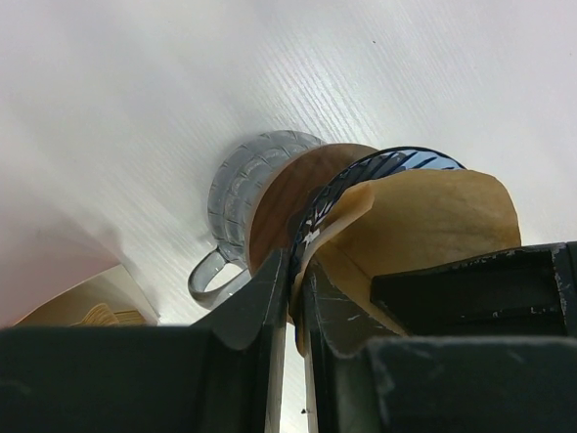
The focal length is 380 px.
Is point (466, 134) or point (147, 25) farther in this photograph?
point (466, 134)

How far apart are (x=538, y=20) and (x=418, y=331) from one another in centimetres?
31.9

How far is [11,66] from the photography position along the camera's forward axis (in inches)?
8.72

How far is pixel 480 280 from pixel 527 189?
273 millimetres

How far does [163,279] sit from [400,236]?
0.596 feet

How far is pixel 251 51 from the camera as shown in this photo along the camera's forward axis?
26.1 cm

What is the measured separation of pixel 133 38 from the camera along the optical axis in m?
0.237

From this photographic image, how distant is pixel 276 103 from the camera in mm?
275

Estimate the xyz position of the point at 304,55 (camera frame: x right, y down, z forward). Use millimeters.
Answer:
(12, -116, 273)

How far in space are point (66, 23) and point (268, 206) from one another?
0.172m

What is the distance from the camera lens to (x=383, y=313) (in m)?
0.174

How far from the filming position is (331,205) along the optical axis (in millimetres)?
138

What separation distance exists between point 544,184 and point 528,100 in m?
0.088

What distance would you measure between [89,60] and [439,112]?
26.4 centimetres

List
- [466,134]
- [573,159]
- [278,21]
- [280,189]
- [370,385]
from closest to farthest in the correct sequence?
[370,385]
[280,189]
[278,21]
[466,134]
[573,159]

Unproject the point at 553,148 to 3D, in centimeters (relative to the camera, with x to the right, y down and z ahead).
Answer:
(25.8, -6.7, 36.7)

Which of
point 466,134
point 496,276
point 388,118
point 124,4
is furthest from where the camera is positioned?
point 466,134

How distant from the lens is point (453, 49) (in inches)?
12.15

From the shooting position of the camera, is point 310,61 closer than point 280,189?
No

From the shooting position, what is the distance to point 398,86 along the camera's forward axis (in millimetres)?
302

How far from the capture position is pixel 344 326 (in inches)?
3.08

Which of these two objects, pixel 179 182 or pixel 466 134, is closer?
pixel 179 182

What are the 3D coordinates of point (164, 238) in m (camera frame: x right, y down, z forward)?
(-0.088, 0.015, 0.274)
